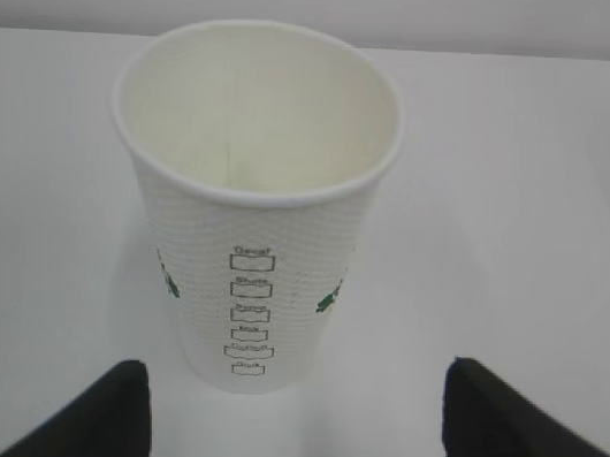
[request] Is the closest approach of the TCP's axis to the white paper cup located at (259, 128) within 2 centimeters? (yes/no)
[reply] no
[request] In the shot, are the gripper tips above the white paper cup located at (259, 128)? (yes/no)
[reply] no
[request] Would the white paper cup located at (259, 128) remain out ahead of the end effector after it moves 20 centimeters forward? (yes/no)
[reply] no
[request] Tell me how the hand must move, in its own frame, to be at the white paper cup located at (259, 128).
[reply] left by 1.3 centimeters; up by 4.0 centimeters; forward by 11.6 centimeters
